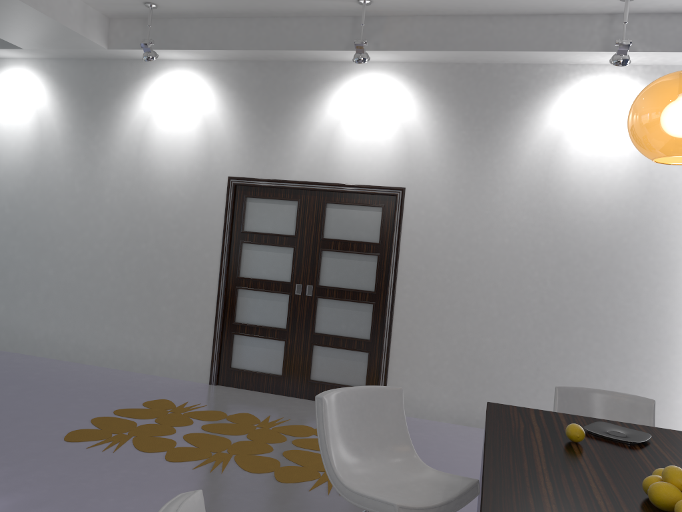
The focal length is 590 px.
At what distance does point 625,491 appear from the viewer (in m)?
1.81

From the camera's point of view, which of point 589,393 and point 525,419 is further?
point 589,393

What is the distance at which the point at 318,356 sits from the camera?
5.60 meters

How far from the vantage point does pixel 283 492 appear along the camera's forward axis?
3.45 meters

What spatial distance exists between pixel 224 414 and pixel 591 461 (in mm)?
3410

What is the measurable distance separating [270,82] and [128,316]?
277 cm

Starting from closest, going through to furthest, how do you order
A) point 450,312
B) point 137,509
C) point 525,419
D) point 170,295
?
point 525,419 < point 137,509 < point 450,312 < point 170,295

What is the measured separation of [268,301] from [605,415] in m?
3.33

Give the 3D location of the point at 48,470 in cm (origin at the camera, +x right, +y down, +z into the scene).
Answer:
(-170, 125, 345)

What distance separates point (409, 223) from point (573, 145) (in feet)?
5.03

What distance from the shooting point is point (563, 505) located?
1.65m

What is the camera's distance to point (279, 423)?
15.6 ft

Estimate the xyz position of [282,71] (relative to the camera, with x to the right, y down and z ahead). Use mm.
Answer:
(-568, -1783, 5697)

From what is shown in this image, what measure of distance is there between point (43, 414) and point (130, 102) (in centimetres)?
324

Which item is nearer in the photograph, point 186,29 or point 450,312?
point 450,312

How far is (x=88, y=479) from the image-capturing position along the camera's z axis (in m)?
3.38

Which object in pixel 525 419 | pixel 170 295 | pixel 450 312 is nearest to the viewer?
pixel 525 419

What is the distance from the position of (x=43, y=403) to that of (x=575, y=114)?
4.99m

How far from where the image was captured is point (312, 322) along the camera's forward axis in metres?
5.60

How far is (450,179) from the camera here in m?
5.27

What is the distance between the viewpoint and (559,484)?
71.2 inches

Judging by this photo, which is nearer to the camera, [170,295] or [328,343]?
[328,343]

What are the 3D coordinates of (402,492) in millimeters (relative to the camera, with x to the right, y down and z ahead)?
(256, 981, 2453)
